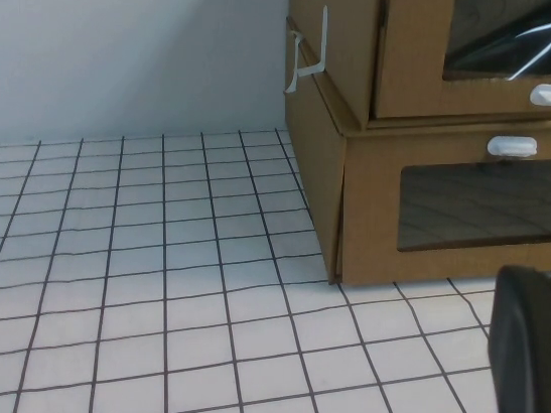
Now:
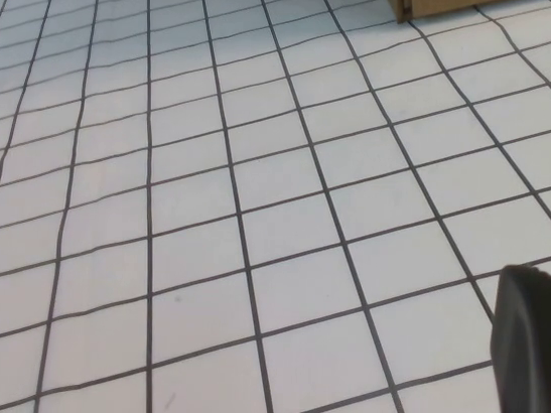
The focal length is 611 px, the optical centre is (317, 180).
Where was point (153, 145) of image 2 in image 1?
[97, 380]
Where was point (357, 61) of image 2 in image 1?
[290, 319]
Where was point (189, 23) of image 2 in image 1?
[148, 247]
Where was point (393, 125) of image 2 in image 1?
[314, 395]
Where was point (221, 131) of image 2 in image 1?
[161, 375]
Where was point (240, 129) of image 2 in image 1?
[179, 375]
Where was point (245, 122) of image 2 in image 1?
[185, 368]
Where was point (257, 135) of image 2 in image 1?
[194, 385]
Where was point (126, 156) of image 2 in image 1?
[70, 389]
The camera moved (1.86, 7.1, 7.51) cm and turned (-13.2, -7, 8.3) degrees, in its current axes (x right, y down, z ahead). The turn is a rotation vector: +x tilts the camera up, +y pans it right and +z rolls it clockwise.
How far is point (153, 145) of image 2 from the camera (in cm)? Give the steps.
Match in image 1: (97, 380)
Lens distortion: small
With the camera's turn undone = (97, 380) rotated by (13.2, 7, -8.3) degrees = (205, 251)
Disparity in y = 251 - 145 = 106 px
Pixels from centre = 251 - 180 = 71 px
Depth = (focal length · move down - pixels from centre · move ahead) / disparity = (611 · 7.1 - 71 · 7.51) / 106 = (4338.1 - 533.21) / 106 = 3804.89 / 106 = 35.9 cm
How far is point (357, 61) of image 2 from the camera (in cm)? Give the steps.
Match in image 1: (290, 319)
Lens distortion: small
With the camera's turn undone = (290, 319) rotated by (13.2, 7, -8.3) degrees = (374, 173)
Disparity in y = 173 - 61 = 112 px
Pixels from centre = 173 - 180 = -7 px
Depth = (focal length · move down - pixels from centre · move ahead) / disparity = (611 · 7.1 - (-7) · 7.51) / 112 = (4338.1 - (-52.57)) / 112 = 4390.67 / 112 = 39.2 cm
